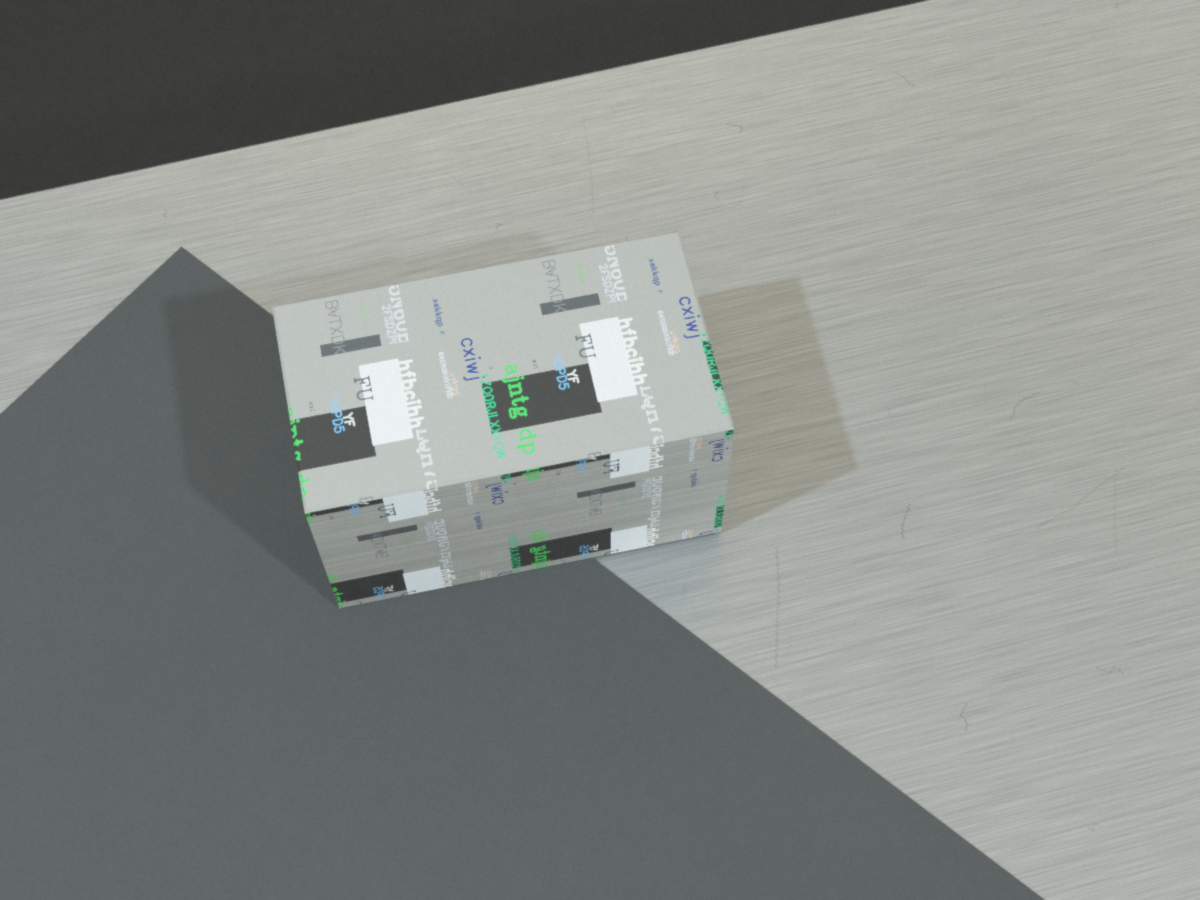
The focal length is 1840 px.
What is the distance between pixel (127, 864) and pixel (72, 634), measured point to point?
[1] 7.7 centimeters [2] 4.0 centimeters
1
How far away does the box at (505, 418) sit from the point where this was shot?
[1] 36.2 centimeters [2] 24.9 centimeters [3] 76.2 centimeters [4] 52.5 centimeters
4
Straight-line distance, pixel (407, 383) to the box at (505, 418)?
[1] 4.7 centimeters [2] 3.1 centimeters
2
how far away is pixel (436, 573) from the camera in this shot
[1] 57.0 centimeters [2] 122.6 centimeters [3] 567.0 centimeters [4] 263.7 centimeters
1
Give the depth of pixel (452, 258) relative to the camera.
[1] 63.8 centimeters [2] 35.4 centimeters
1
